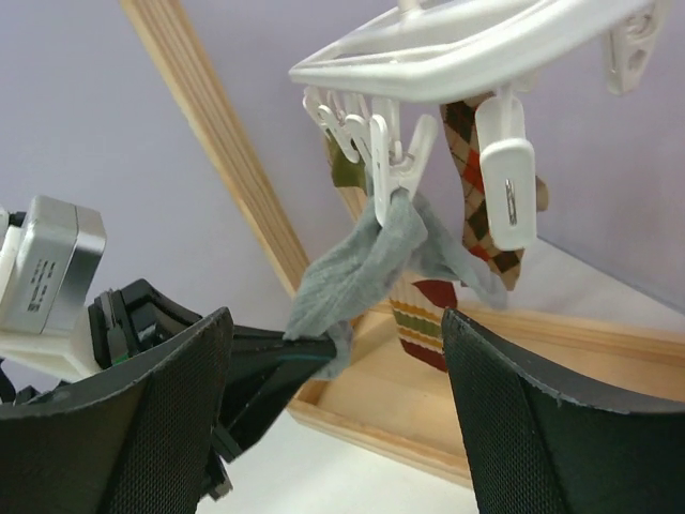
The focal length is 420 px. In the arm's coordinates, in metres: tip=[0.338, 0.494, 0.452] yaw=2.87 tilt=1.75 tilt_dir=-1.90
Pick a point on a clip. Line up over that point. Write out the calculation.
Clip: pixel (628, 42)
Going straight down, the gripper lands: below the picture
Offset right in the picture: about 0.156 m
Offset up in the picture: about 0.117 m
Picture right, in the arm's axes = (cos(yaw), sin(yaw)) = (cos(2.87), sin(2.87)) = (-0.963, 0.268)
Picture up, in the arm's axes = (-sin(yaw), cos(yaw)) = (-0.268, -0.963)
Move = offset right * picture right + offset up * picture up = 0.156 * (-0.963, 0.268) + 0.117 * (-0.268, -0.963) = (-0.182, -0.071) m
New position = tip + move = (0.338, 0.494) + (-0.182, -0.071) = (0.156, 0.423) m
Length of the move = sqrt((-0.182)^2 + (-0.071)^2) = 0.195 m
Already lined up (within 0.02 m)? 0.195 >= 0.02, so no
